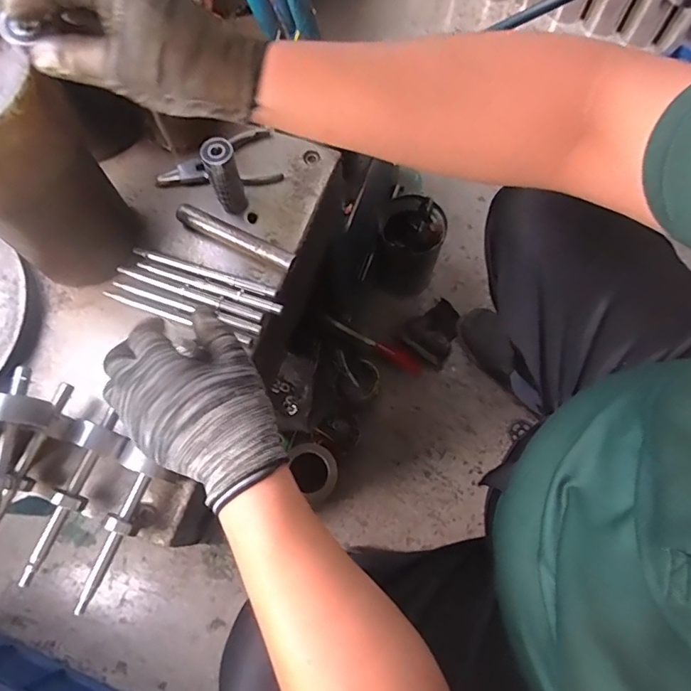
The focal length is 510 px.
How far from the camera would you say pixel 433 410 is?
93.1 cm

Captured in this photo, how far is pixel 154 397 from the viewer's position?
1.212ft

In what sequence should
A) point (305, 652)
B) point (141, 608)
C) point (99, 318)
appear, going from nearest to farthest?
point (305, 652) < point (99, 318) < point (141, 608)

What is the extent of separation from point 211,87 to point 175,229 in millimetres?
248

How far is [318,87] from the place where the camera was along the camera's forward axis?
1.144 ft

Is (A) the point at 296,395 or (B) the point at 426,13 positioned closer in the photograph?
(A) the point at 296,395

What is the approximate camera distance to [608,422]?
0.40 meters

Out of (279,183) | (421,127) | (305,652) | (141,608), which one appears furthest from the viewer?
(141,608)

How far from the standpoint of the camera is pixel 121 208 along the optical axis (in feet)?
1.75

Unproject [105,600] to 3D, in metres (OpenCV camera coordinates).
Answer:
(-0.391, 0.416, 0.827)

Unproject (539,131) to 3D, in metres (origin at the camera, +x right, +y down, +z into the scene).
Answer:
(0.135, -0.148, 0.351)

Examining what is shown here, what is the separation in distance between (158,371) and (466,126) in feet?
0.94

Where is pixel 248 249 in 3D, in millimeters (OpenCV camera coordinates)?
(-102, -101, 534)

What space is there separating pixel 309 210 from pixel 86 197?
0.22 meters

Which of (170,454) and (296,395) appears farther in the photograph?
(296,395)

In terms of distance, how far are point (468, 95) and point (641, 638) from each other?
349mm

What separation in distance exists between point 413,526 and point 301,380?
0.32 meters

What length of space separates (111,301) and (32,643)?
0.65 meters

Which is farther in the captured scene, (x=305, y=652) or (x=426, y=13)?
(x=426, y=13)

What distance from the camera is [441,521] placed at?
86.6cm

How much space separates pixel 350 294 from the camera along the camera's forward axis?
1.00m

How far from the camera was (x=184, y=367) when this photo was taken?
1.219 ft

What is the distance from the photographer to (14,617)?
82.8 centimetres
